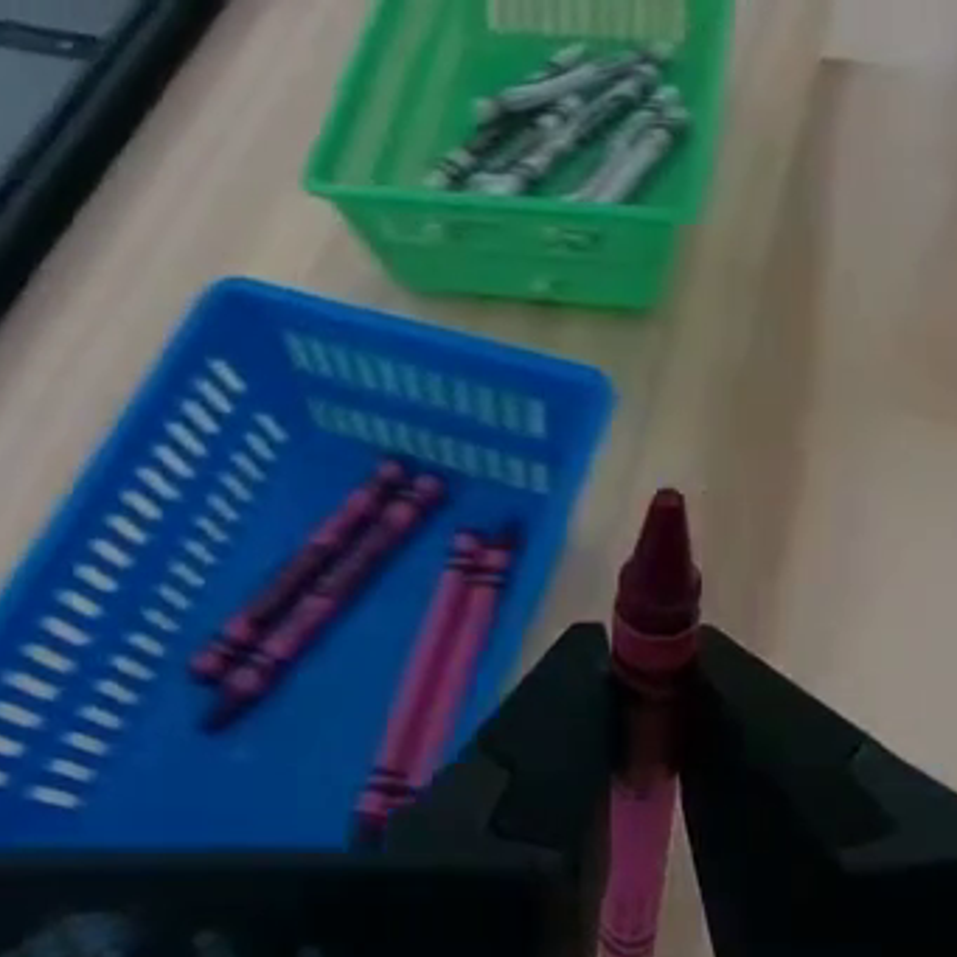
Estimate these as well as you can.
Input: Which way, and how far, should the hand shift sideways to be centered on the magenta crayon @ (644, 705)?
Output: About 0.1 inches to the left, I think.
